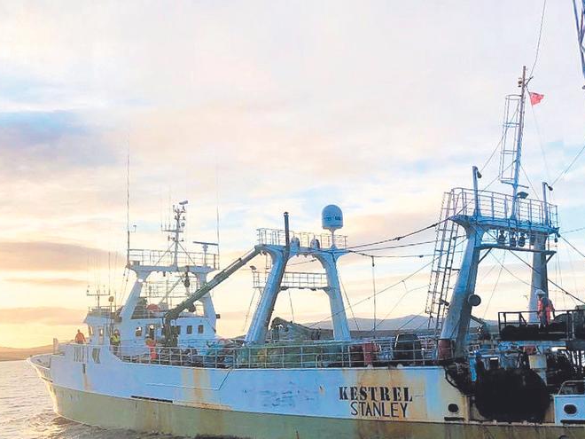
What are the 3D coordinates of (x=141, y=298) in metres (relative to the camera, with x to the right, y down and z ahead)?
(-7.11, 3.72, 31.15)

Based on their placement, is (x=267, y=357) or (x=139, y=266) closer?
(x=267, y=357)

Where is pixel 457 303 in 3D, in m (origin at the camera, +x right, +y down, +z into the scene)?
(4.93, 2.51, 19.30)

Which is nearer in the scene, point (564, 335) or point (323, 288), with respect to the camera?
point (564, 335)

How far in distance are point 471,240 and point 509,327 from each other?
302cm

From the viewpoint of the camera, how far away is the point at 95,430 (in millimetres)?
30104

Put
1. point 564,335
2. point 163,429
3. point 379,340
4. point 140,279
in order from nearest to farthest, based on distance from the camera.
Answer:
1. point 564,335
2. point 379,340
3. point 163,429
4. point 140,279

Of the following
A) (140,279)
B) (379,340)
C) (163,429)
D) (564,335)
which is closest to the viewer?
(564,335)

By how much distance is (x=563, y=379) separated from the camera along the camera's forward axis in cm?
1869

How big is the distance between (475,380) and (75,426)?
71.8ft

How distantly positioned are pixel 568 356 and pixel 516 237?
168 inches

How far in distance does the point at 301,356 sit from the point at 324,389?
1736 millimetres

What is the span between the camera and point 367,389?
19514mm

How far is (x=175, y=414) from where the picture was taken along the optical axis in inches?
991

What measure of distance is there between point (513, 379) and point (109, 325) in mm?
19475

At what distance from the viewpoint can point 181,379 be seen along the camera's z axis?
81.5ft

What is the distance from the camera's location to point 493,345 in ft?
69.4

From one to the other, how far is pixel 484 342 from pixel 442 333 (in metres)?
1.61

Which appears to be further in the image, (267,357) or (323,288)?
(323,288)

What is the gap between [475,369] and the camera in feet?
58.9

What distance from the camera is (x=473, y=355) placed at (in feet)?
61.0

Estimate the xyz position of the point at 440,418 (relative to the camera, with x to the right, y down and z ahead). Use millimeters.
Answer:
(4129, 5557, 18134)

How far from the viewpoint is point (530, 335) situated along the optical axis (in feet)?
57.5
